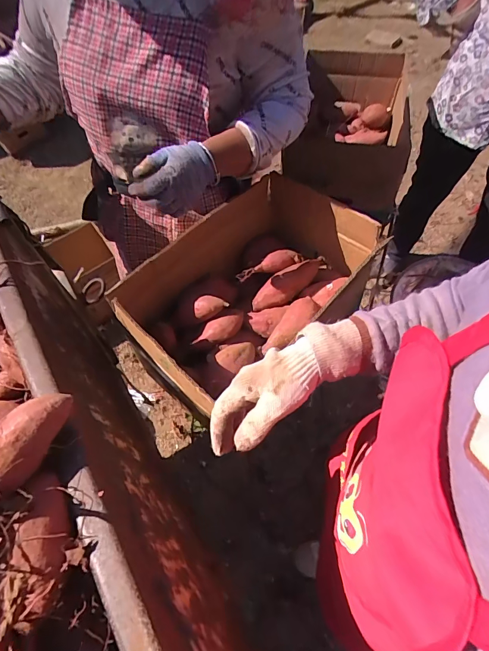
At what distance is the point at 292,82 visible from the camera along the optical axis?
23.68 inches

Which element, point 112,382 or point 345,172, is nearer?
point 112,382

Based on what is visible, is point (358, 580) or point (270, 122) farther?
point (270, 122)

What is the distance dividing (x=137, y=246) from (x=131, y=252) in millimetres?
22

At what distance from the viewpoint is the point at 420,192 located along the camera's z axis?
4.402 ft

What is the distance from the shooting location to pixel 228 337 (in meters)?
0.708

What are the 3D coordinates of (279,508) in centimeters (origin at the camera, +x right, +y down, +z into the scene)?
(11.1, 58.3, 118.7)

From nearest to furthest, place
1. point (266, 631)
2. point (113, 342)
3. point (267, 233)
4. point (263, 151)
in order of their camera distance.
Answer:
point (263, 151) < point (267, 233) < point (266, 631) < point (113, 342)

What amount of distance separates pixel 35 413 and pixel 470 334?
0.367m

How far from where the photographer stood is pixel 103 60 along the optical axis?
54.9 cm

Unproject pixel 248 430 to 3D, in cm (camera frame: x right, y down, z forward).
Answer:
(0.4, 10.4, 36.6)

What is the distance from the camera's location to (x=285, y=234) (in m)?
0.840

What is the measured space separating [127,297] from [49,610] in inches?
17.36

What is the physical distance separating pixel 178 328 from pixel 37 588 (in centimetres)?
45.4

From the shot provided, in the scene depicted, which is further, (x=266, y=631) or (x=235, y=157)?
(x=266, y=631)

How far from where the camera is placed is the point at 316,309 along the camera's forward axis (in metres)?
0.700

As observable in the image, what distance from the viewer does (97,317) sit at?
1.439 meters

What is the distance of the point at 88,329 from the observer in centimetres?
77.1

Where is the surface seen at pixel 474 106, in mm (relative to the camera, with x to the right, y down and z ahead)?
(587, -559, 950)

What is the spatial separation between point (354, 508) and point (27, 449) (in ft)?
1.154

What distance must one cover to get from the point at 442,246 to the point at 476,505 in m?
1.807

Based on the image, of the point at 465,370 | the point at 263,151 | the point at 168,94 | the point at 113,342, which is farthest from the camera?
the point at 113,342

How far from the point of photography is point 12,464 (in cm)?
33.5
